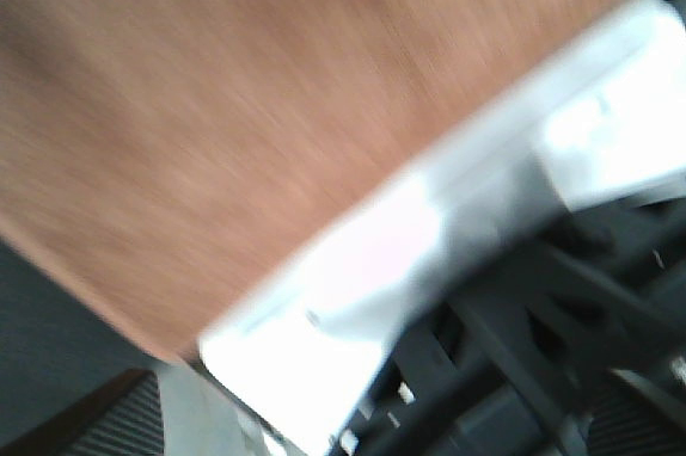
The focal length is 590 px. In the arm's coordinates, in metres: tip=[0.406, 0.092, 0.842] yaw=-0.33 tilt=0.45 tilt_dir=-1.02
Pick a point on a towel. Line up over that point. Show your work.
Towel: pixel (237, 140)
Spot straight below the gripper: (269, 177)
Offset right in the image: about -0.009 m
Offset up in the image: about 0.015 m
Image right, in the arm's axes = (cos(yaw), sin(yaw)) = (cos(-0.33), sin(-0.33)) = (0.946, -0.324)
Image up, in the arm's axes = (-sin(yaw), cos(yaw)) = (0.324, 0.946)
Move = offset right * image right + offset up * image up = -0.009 * (0.946, -0.324) + 0.015 * (0.324, 0.946) = (-0.004, 0.017) m
New position = tip + move = (0.406, 0.092) + (-0.004, 0.017) = (0.402, 0.109) m
Distance to move = sqrt((-0.004)^2 + 0.017^2) = 0.017 m
Already lined up (within 0.02 m)? 0.017 < 0.02, so yes
